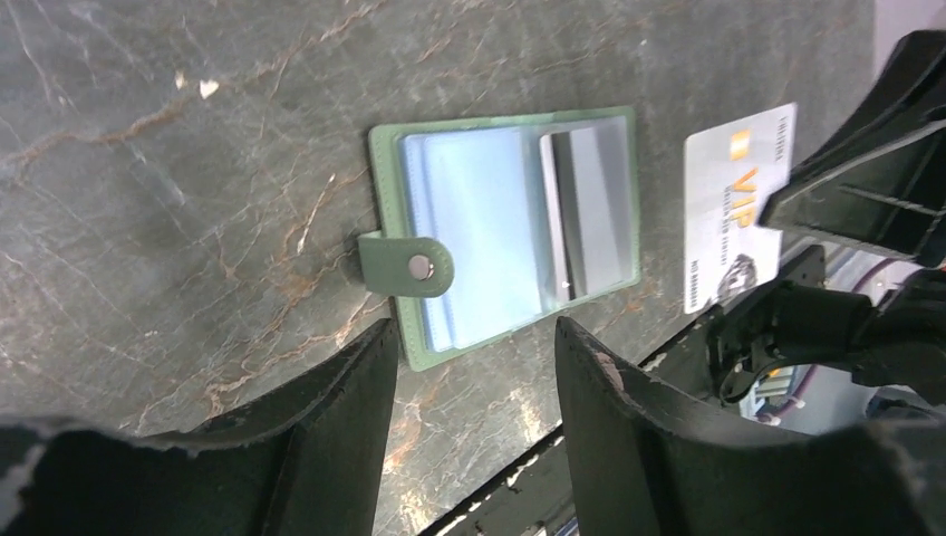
Ignore everything else; how wide is the card holder at pixel (461, 170)? Measure in millimetres. No need to be exact. Just the number.
Answer: 101
Say the depth of the pocketed card at pixel (737, 155). Measure in millimetres. No need to be exact. Just the number.
Answer: 196
Estimate the camera's range to the card holder at pixel (461, 170). Measure in millimetres. No need to be exact. Just the number.
Answer: 207
Kindly provide the distance between the card holder at pixel (461, 170) and the pocketed card at pixel (737, 155). Measure in millimetres. No need to be exact. Just the number.
Answer: 114
